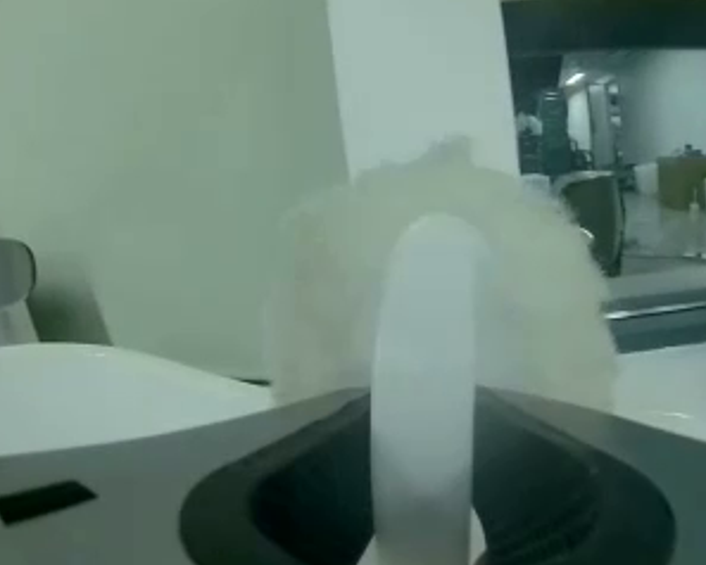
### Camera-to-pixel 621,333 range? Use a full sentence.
In camera coordinates, pixel 621,333 has a depth of 68.0 cm.

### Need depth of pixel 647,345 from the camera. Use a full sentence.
The range from the camera to pixel 647,345 is 64.1 cm.

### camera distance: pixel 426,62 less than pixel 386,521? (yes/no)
no

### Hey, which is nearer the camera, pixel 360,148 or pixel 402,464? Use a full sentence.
Between pixel 360,148 and pixel 402,464, the one closer to the camera is pixel 402,464.

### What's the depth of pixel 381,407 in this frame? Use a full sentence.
In this image, the depth of pixel 381,407 is roughly 9.9 cm.

